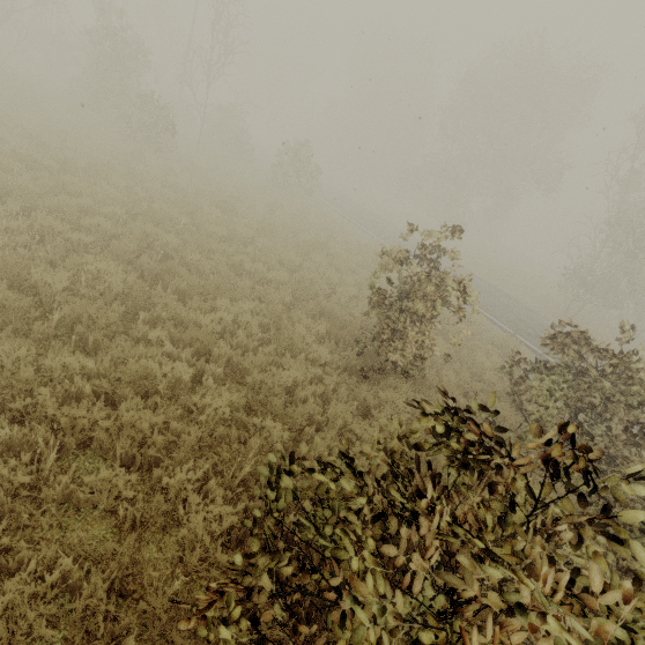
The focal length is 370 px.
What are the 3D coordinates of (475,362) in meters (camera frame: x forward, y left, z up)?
(9.42, -3.81, -1.00)

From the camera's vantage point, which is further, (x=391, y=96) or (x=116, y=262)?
(x=391, y=96)

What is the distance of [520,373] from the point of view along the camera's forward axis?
7.61 meters

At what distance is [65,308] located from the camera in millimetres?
5290

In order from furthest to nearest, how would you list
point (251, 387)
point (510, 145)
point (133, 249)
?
point (510, 145)
point (133, 249)
point (251, 387)

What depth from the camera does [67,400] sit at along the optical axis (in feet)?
14.1

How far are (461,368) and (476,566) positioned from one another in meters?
8.94

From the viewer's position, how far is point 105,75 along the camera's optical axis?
1810cm

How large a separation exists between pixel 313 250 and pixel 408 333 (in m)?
7.36

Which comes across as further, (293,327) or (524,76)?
(524,76)

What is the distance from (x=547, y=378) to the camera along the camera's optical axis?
245 inches

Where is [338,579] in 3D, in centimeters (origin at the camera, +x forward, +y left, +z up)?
(236, -10, -164)

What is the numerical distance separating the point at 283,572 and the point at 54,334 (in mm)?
5034

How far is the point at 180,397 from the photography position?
513 centimetres

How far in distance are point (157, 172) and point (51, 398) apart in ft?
40.1

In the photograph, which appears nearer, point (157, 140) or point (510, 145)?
point (157, 140)

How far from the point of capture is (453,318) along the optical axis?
13.3 meters

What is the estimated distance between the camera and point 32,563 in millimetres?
2536

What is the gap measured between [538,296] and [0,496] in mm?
28159

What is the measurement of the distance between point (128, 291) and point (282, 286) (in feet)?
14.0

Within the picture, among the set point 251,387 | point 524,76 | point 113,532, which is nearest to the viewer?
point 113,532

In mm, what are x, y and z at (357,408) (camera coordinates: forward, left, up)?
(6507, -606, -1507)
